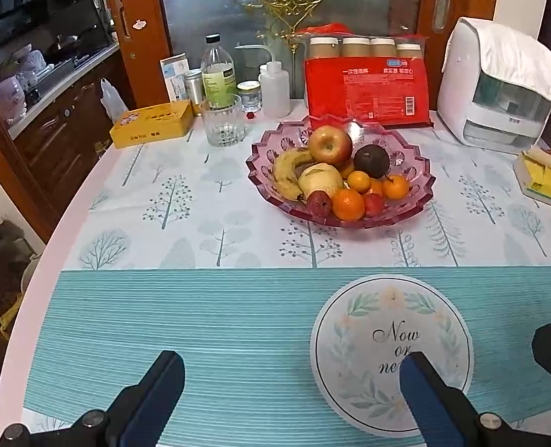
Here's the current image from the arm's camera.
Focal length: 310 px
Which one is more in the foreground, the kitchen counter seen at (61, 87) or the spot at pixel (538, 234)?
the spot at pixel (538, 234)

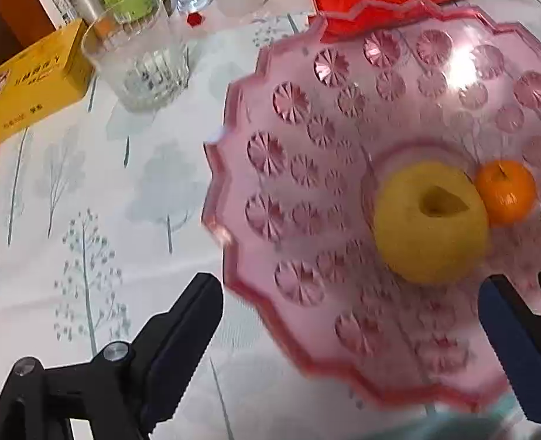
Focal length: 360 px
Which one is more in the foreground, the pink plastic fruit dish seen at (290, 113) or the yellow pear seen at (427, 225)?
the yellow pear

